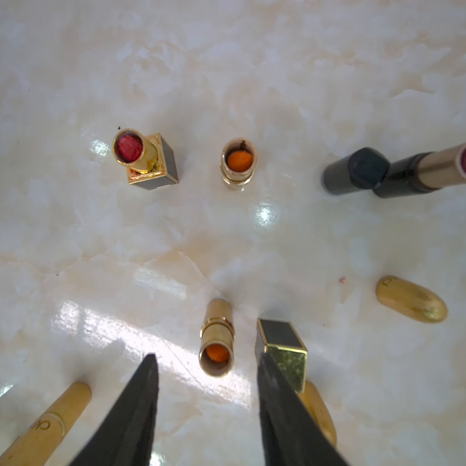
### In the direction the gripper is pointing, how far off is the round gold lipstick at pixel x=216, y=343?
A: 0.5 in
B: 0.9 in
B

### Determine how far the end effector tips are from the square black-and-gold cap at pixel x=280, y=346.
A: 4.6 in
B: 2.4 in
B

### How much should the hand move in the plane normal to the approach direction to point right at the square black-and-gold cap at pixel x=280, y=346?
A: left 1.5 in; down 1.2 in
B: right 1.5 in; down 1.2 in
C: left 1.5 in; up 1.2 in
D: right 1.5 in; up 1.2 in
B

